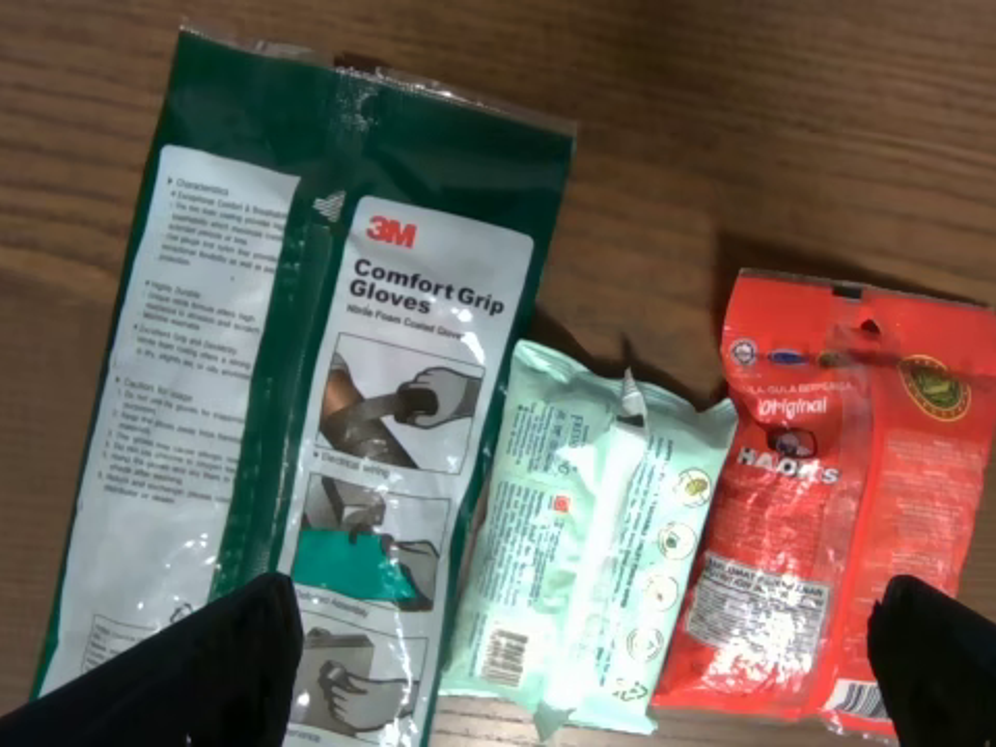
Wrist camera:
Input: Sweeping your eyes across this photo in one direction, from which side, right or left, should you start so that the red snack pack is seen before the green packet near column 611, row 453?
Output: right
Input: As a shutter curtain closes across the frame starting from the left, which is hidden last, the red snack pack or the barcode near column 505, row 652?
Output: the red snack pack
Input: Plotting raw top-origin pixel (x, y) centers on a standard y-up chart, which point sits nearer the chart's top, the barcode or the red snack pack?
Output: the barcode
